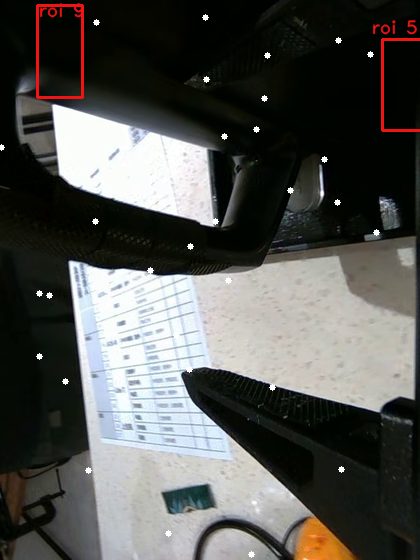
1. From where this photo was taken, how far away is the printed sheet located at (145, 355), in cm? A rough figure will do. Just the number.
36
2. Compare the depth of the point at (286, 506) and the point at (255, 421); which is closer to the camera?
point at (255, 421)
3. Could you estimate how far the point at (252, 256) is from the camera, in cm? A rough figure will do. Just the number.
14
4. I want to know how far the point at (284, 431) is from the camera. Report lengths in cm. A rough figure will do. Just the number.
8
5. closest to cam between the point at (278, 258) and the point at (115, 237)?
point at (115, 237)
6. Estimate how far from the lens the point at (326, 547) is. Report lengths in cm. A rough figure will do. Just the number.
20
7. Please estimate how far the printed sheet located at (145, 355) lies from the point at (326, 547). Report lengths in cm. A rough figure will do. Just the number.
21
